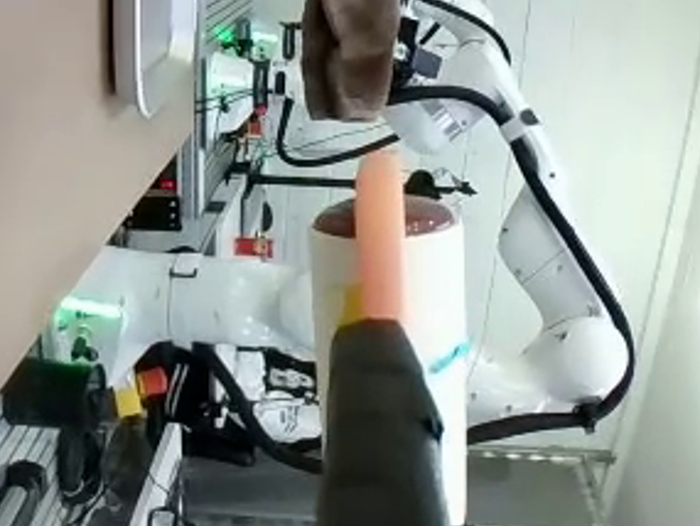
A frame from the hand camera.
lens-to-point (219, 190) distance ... 2.47 metres
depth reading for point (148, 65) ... 0.90 metres
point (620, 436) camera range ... 4.40 metres
